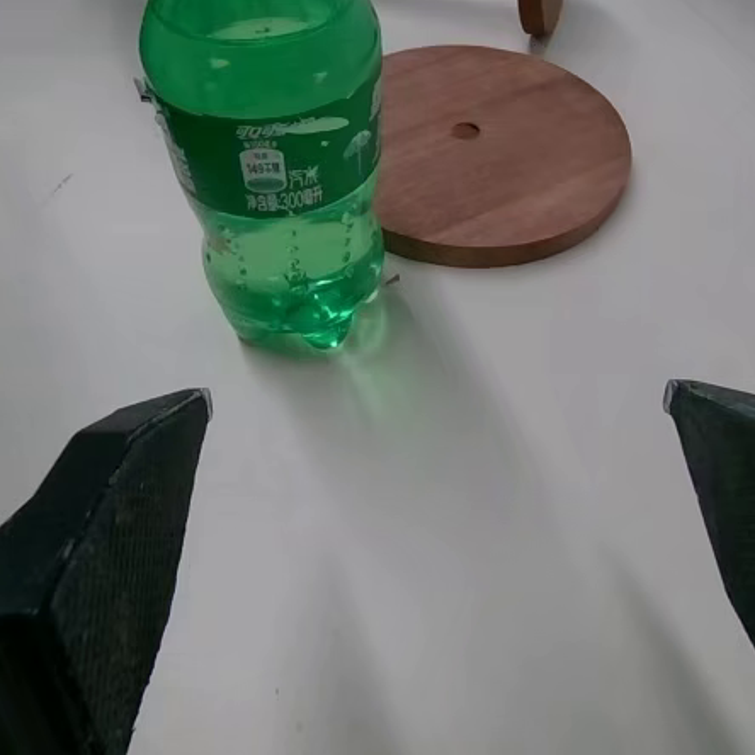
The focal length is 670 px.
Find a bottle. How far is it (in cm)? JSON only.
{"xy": [269, 158], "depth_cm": 16.0}
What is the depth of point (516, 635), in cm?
17.7
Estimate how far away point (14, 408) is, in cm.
22.1
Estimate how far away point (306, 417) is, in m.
0.22
